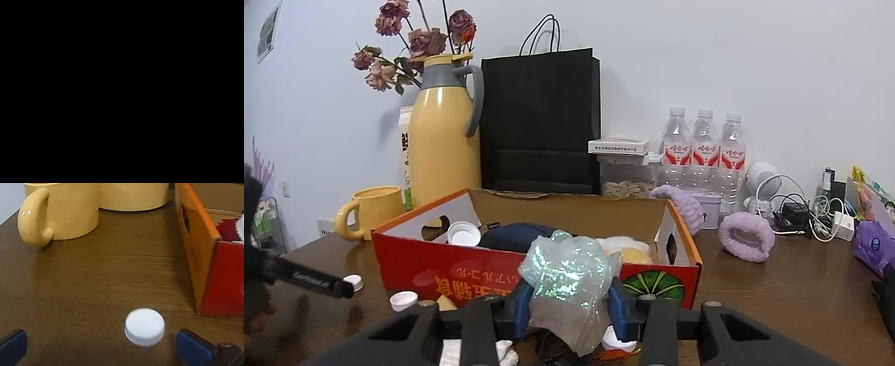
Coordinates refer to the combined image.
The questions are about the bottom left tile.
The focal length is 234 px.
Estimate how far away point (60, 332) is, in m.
0.17
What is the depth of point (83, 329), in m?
0.18
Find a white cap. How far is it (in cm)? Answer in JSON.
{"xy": [145, 327], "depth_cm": 16.0}
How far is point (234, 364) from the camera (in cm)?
7.8
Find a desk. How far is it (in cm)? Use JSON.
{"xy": [72, 277], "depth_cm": 23.0}
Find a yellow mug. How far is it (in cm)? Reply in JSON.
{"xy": [63, 204], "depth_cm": 26.0}
